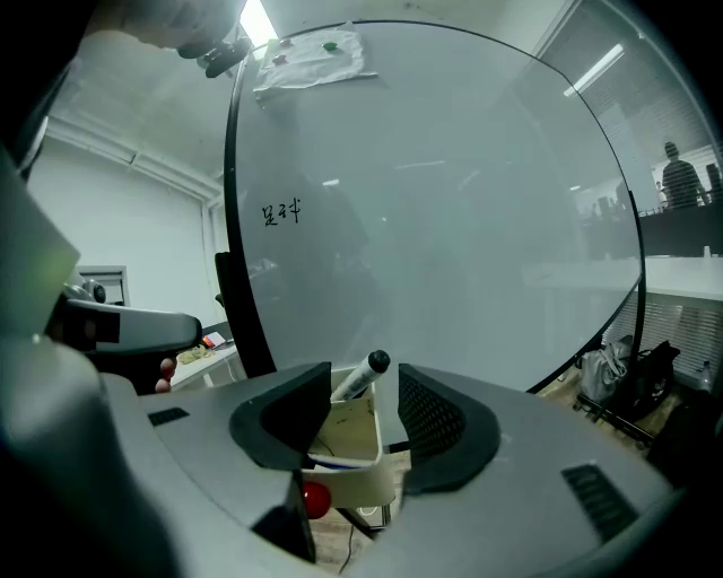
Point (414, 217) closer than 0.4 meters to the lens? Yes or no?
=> yes
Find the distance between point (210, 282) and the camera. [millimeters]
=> about 1905 millimeters
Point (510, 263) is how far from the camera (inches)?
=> about 6.9 inches
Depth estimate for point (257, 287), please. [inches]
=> about 7.1 inches
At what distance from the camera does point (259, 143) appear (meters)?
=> about 0.170 meters
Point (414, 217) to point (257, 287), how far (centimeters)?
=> about 19.4 centimeters
